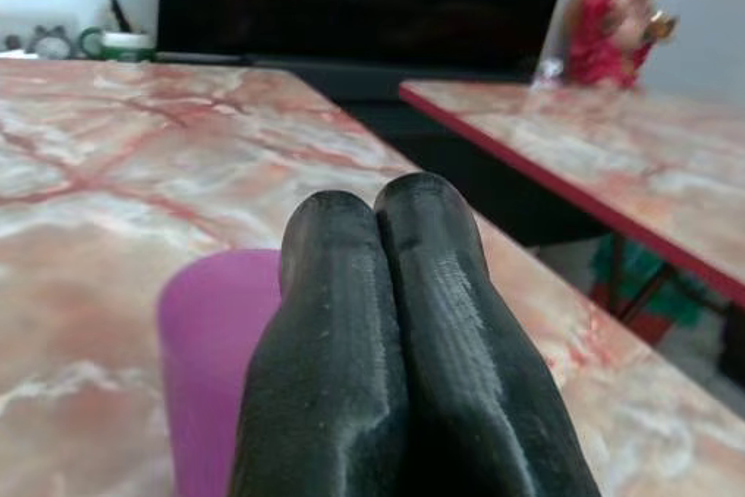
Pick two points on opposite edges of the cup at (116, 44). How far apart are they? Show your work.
Real size ≈ 15.4 cm
Edge pixels: (78, 42), (154, 47)
Apparent size = √((154 − 78)² + (47 − 42)²) = 76 px
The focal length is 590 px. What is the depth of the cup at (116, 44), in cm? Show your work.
Depth = focal length × real size / apparent size = 590 × 15.4 / 76 = 119.6 cm
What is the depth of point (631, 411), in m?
0.307
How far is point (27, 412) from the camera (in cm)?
24.4
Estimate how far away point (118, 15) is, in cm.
118.7
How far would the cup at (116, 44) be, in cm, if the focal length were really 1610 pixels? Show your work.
Depth = focal length × real size / apparent size = 1610 × 15.4 / 76 = 326.2 cm
